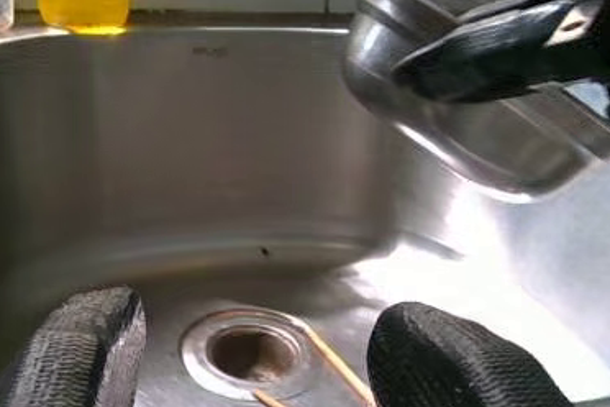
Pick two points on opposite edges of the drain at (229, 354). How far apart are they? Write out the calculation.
Actual size ≈ 9.7 cm
Edge pixels: (182, 354), (314, 354)
Apparent size = 314 - 182 = 132 px
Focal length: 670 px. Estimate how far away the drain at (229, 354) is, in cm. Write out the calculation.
Depth = focal length × actual size / apparent size = 670 × 9.7 / 132 = 49.2 cm
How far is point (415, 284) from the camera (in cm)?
53.8
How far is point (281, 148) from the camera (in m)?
0.562
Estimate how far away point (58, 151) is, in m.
0.498
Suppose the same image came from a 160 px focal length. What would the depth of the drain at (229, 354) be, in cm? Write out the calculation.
Depth = focal length × actual size / apparent size = 160 × 9.7 / 132 = 11.8 cm
